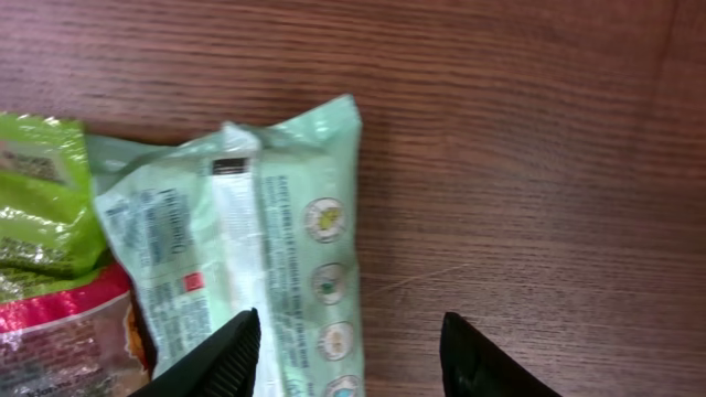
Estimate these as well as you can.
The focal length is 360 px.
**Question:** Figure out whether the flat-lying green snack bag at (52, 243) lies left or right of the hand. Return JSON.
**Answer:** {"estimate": "left"}

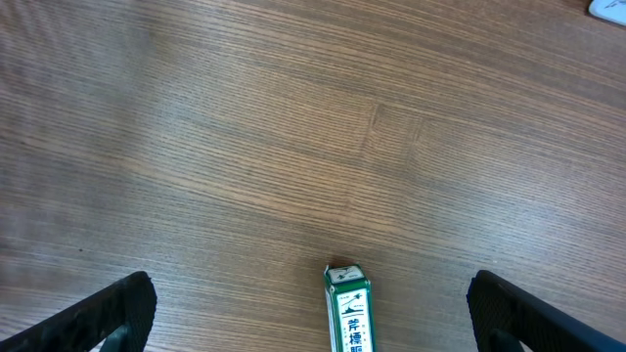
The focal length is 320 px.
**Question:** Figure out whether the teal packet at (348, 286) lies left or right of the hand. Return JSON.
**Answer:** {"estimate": "right"}

